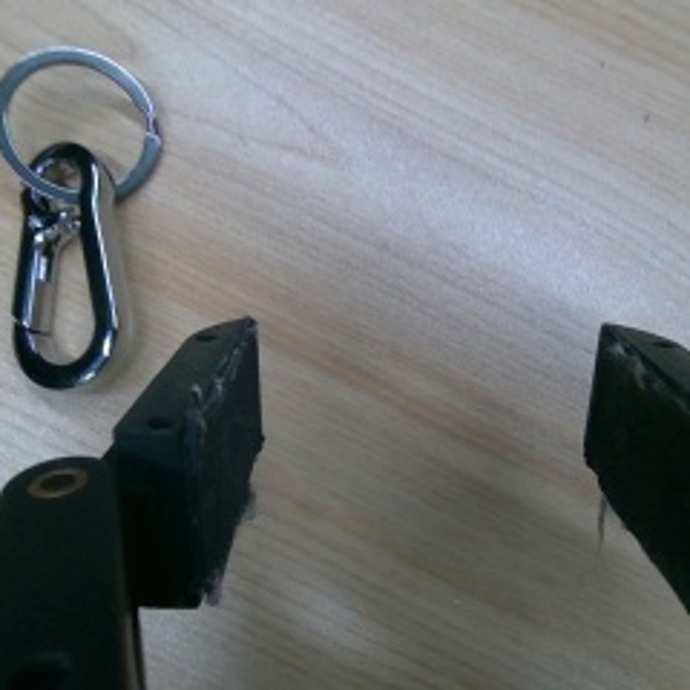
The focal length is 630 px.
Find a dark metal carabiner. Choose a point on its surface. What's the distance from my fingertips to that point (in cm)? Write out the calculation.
Where the fingertips would meet: pixel (421, 392), depth: about 11.2 cm
Dark metal carabiner: pixel (58, 222), depth: about 12.2 cm
Forward = object depth - fingertip depth = 12.2 - 11.2 = 1.0 cm
Right of the fingertips: about -7.1 cm
Down from the fingertips: about -3.3 cm
Straight-line distance = sqrt(forward^2 + right^2 + down^2) = sqrt(1.0^2 + (-7.1)^2 + (-3.3)^2) = 7.9 cm
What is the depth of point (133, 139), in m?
0.129
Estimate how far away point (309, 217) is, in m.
0.128
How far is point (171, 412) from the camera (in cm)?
7.2
